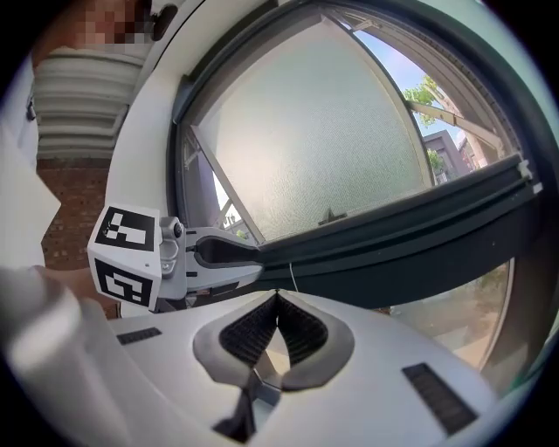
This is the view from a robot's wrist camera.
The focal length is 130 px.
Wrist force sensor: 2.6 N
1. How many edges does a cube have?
A cube has 12 edges.
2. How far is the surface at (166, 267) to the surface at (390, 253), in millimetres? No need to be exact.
229 mm
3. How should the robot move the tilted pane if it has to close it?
It should push or pull the frame slowly and evenly, without pressing hard on the glass.
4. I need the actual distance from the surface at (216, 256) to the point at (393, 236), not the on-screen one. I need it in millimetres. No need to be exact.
232 mm
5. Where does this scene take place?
Indoors, beside an open window
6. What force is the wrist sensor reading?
2.6 N
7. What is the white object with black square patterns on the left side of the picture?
It is a white block with black-and-white fiducial markers on its faces, attached to another gripper.
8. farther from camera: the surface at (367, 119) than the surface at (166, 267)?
Yes
